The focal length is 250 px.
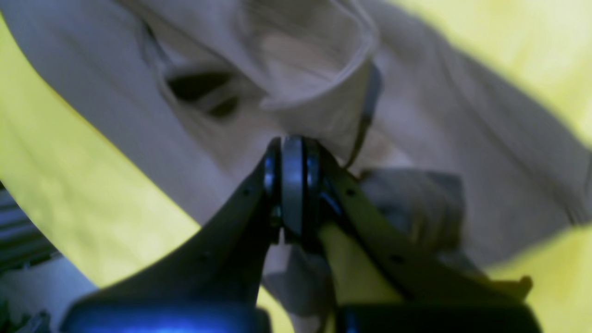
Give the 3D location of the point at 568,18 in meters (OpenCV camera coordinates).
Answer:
(0.147, -0.080, 0.133)

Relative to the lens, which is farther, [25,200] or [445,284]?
[25,200]

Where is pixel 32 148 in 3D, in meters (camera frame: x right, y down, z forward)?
(-0.234, -0.017, 0.221)

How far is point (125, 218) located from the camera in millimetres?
210

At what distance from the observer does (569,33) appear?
0.437 ft

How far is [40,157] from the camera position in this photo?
0.220 meters

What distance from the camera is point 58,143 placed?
0.705 ft

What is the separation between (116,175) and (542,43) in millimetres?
301

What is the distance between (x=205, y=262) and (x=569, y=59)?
20.1 centimetres

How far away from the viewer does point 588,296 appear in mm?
139

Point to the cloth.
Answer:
[462,139]

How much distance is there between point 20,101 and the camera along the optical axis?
219mm

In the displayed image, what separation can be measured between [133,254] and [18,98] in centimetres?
17.2

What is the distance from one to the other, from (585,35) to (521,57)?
1.21 inches

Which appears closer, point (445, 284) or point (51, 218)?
point (445, 284)

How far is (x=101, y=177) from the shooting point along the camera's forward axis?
0.210m

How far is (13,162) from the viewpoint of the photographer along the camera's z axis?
0.744ft
